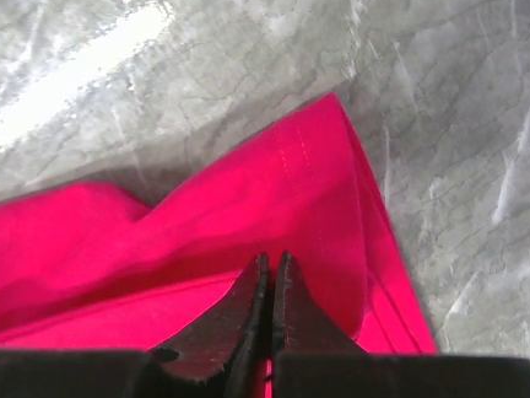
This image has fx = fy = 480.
Measure the sideways offset of the cloth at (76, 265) from the jaws. (Unit: centimetres) Round it.
Answer: 8 centimeters to the left
Compute the distance along the gripper's forward axis from the finger tips to the cloth. (Unit: centimetres) Round it.
Answer: around 2 centimeters
